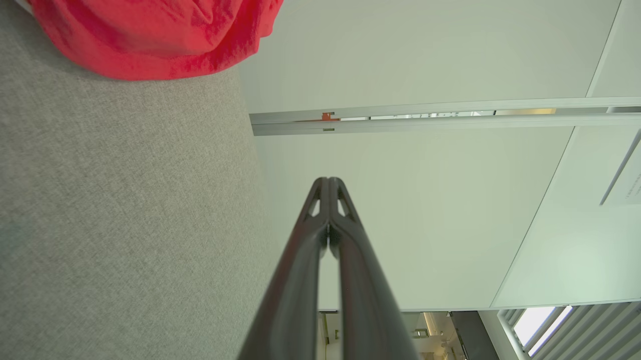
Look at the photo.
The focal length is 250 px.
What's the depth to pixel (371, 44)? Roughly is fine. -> Roughly 25 in from the viewpoint.
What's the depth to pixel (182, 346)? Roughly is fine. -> Roughly 8 in from the viewpoint.
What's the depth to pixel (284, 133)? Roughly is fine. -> Roughly 30 in from the viewpoint.
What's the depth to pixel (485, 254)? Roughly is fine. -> Roughly 39 in from the viewpoint.
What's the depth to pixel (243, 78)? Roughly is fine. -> Roughly 27 in from the viewpoint.
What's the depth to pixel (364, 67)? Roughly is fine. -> Roughly 26 in from the viewpoint.
